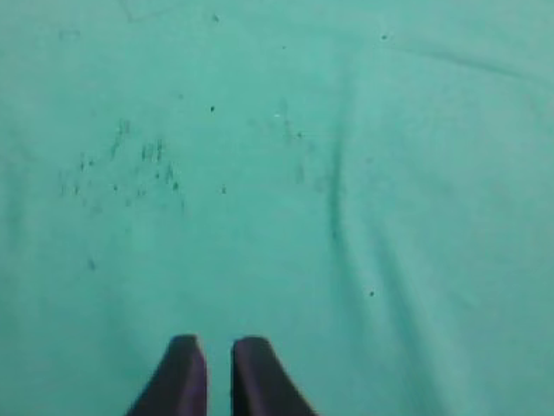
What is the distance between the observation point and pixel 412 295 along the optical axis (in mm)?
294

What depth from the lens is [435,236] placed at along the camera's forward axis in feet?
0.997

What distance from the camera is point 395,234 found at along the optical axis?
11.97 inches

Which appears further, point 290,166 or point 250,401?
point 290,166

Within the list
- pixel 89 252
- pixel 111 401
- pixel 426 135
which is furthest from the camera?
pixel 426 135

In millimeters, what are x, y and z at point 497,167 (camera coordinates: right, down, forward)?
(97, -18, 317)

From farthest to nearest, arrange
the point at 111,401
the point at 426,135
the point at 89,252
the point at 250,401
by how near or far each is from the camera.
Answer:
the point at 426,135, the point at 89,252, the point at 111,401, the point at 250,401

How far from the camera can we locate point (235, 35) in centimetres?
34.4

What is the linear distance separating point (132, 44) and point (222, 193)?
95mm

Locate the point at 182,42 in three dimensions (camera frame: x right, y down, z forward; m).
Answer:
(-0.048, -0.083, 0.341)

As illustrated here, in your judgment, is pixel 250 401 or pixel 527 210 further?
pixel 527 210

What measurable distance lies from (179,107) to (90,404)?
14.0cm

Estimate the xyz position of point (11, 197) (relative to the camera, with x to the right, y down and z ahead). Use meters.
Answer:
(-0.120, -0.005, 0.306)

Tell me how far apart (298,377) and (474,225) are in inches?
3.95

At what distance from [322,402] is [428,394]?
4.1cm

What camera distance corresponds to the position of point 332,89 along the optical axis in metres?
0.332

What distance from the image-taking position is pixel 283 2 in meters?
0.352

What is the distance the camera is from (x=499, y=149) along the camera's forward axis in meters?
0.321

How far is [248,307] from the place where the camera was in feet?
0.951

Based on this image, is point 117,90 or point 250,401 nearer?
point 250,401

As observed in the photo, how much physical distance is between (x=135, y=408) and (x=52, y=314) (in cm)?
21.1

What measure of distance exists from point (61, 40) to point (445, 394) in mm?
242

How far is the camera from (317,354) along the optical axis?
0.283 meters
